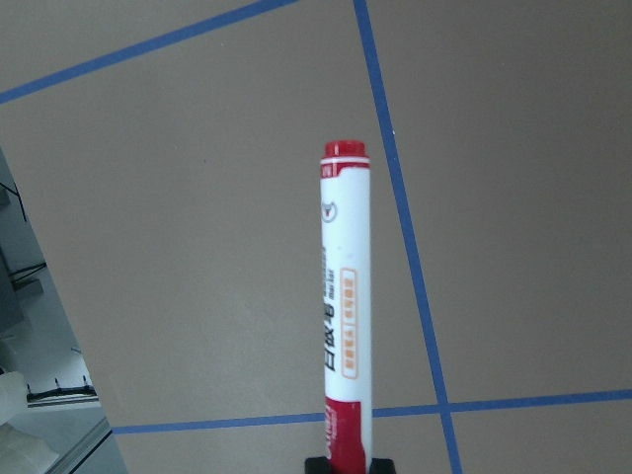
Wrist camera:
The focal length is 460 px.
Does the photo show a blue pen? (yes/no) no
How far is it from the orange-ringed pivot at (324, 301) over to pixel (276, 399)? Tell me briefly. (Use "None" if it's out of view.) None
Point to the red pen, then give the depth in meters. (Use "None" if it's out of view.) (343, 317), 0.127 m
